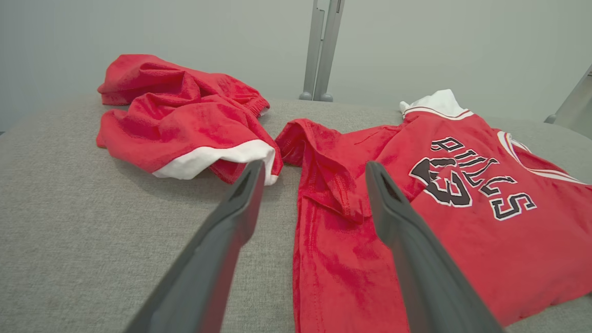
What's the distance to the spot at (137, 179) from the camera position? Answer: 25.4cm.
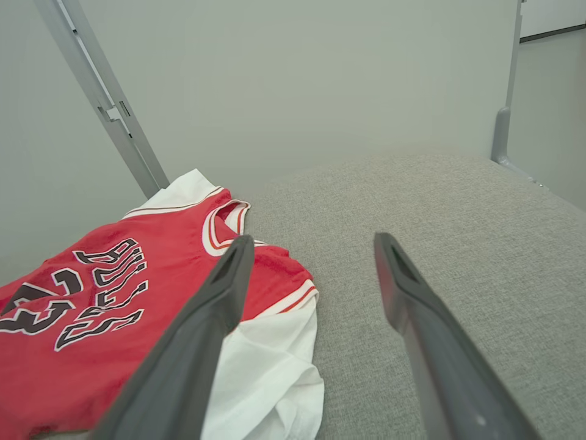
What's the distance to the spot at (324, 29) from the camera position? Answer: 67.3cm.
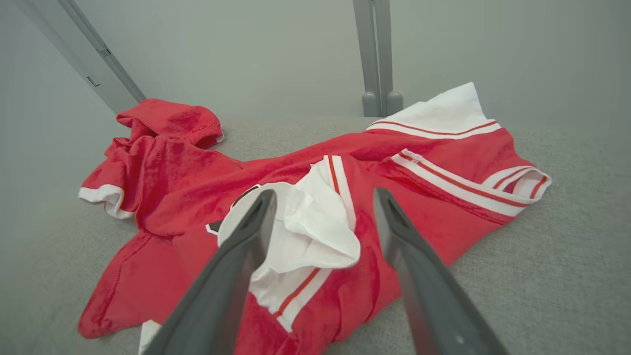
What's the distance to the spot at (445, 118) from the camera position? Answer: 26.8cm.
